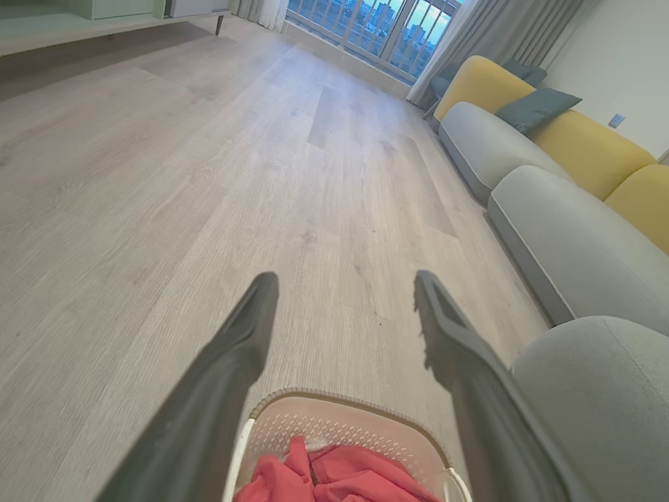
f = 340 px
closest to cam between the surface at (134,93) and the surface at (370,156)? surface at (134,93)
what is distance of the surface at (310,177) to the camera
(in metres) 1.32
I'd like the distance from the camera to the surface at (578,135). (in metres) 2.11
What's the distance to the surface at (344,58) from the camera position (metres)? 3.46
